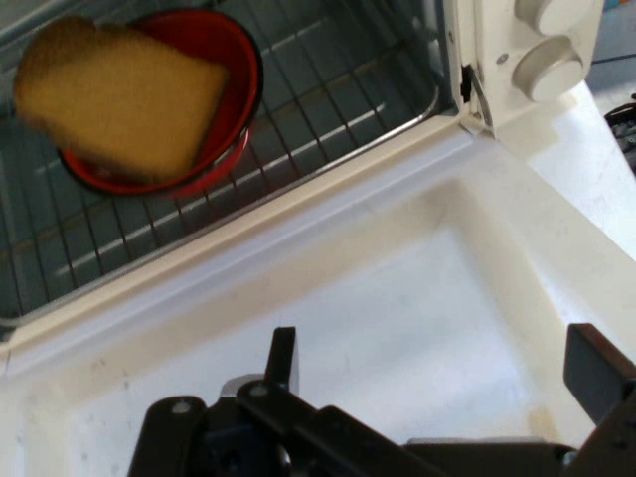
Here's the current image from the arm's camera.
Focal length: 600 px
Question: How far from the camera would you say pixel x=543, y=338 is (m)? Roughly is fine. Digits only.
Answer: 0.39

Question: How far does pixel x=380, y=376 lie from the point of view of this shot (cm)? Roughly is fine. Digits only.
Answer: 41

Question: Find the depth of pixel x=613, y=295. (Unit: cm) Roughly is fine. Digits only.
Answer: 39

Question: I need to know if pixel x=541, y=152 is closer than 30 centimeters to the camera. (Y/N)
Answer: N

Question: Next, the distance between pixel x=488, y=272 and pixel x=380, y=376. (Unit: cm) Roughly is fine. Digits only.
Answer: 10

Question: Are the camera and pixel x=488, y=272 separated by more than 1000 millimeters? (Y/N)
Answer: N

